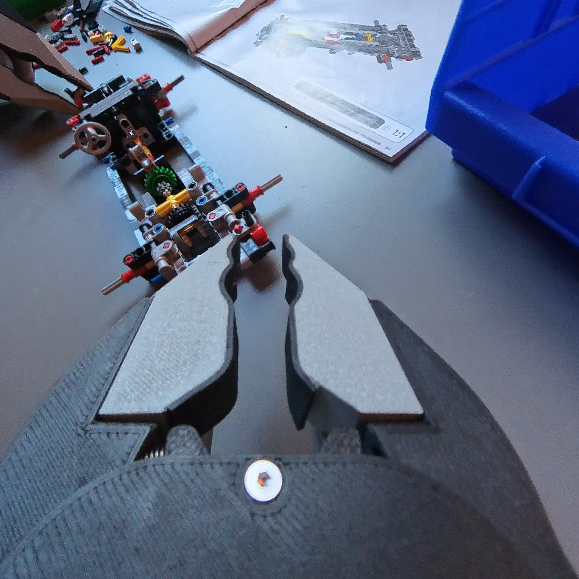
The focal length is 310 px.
What's the distance from my viewpoint to the blue bin at column 552, row 78? Measure in inches. Leave out the unit. 7.3
The surface at column 418, row 479 vs the chassis at column 169, row 202: is the first one farther from the camera? Nope.
the open instruction booklet at column 312, row 30 or the surface at column 449, row 316 nearer to camera surface at column 449, row 316
